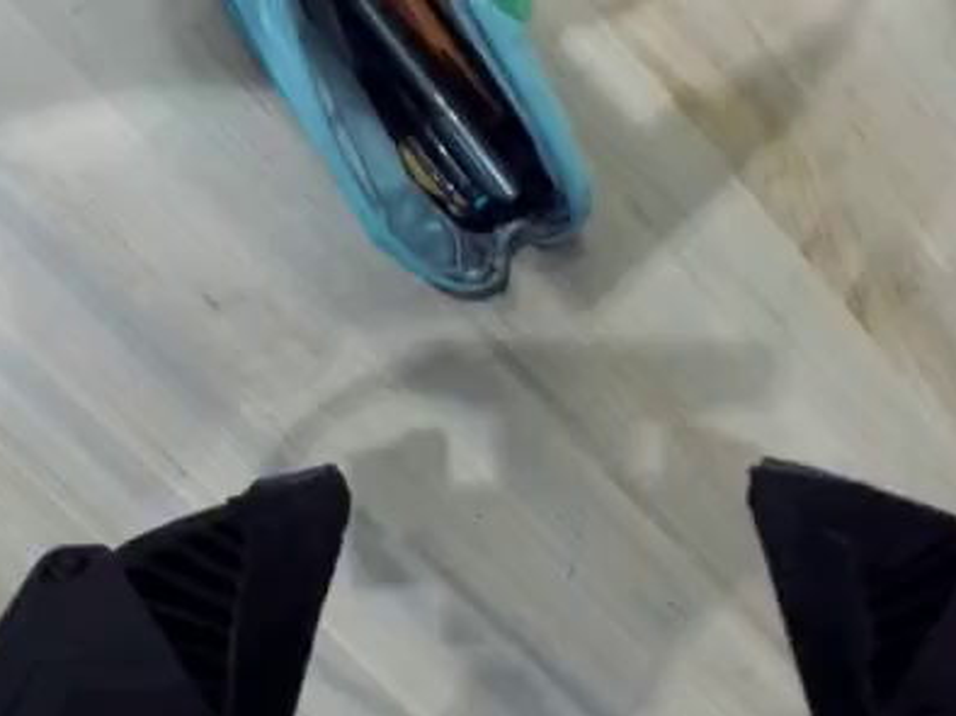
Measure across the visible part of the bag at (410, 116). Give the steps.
True size ≈ 8.1 cm
Endpoints: (328, 167), (529, 44)
Apparent size = sqrt((529 - 328)^2 + (167 - 44)^2) = 236 px
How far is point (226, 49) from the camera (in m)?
0.38
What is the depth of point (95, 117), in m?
0.37
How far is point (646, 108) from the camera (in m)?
0.40
